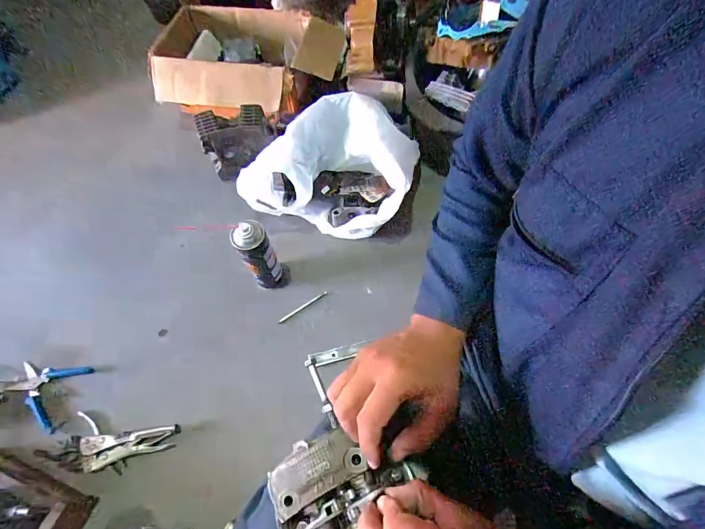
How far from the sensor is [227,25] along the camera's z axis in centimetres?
101.1

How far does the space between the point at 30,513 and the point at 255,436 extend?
1.196 feet

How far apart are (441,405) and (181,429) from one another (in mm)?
595

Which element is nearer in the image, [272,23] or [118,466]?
[118,466]

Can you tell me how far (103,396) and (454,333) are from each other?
0.75m

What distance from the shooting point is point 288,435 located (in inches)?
30.28

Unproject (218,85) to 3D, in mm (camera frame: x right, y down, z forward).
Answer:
(-384, -516, 1064)

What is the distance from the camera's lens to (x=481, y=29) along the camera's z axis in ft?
2.56

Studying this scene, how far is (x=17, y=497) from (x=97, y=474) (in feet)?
0.36

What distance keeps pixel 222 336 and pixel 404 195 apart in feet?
1.65

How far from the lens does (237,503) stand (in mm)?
704

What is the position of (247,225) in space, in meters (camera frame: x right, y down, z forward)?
(-0.190, -0.071, 0.673)

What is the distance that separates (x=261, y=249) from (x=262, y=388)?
1.004ft

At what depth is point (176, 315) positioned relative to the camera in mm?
845

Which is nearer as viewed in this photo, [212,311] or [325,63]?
[212,311]

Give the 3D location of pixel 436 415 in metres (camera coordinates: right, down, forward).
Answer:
(0.074, 0.133, 0.325)

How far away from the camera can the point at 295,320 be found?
81.4 cm

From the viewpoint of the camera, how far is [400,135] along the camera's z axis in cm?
77.2

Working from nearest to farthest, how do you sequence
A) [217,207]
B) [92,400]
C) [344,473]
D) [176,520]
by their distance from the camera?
1. [344,473]
2. [176,520]
3. [92,400]
4. [217,207]

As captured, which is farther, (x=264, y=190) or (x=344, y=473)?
(x=264, y=190)

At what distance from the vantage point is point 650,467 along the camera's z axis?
231 mm

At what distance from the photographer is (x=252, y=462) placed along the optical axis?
29.08 inches

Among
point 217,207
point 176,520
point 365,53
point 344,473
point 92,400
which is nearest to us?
point 344,473
